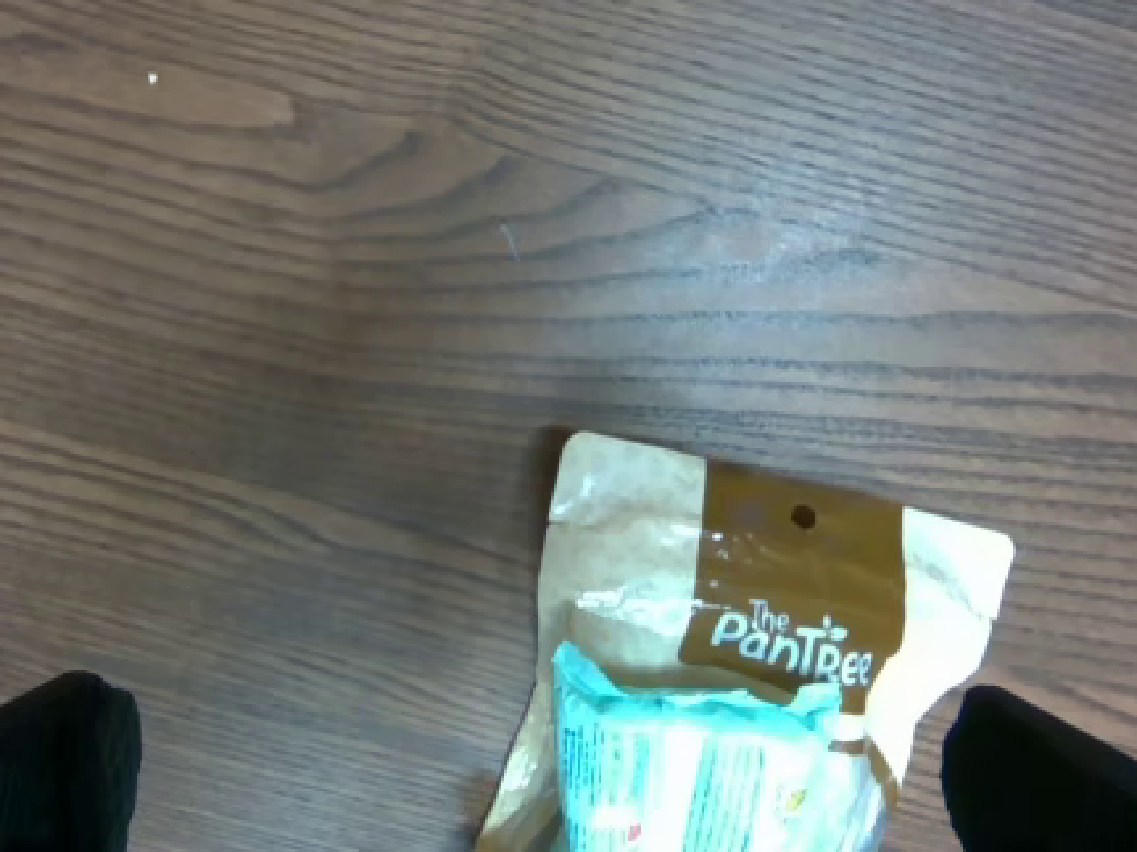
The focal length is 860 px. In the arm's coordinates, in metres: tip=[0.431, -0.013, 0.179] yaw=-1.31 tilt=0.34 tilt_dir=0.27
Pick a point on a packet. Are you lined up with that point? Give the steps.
Packet: at (734, 578)
Spot straight below the gripper: (529, 457)
Error right in the image ≈ 0.059 m
Error up in the image ≈ -0.028 m
Image right, in the arm's axes = (cos(yaw), sin(yaw)) = (cos(-1.31), sin(-1.31)) = (0.258, -0.966)
Image up, in the arm's axes = (-sin(yaw), cos(yaw)) = (0.966, 0.258)
Move = error right * image right + error up * image up = 0.059 * (0.258, -0.966) + (-0.028) * (0.966, 0.258) = (-0.012, -0.064) m
New position = tip + move = (0.431, -0.013) + (-0.012, -0.064) = (0.419, -0.077) m
Length of the move = sqrt((-0.012)^2 + (-0.064)^2) = 0.065 m
Lined up (within 0.02 m)? 0.065 >= 0.02, so no
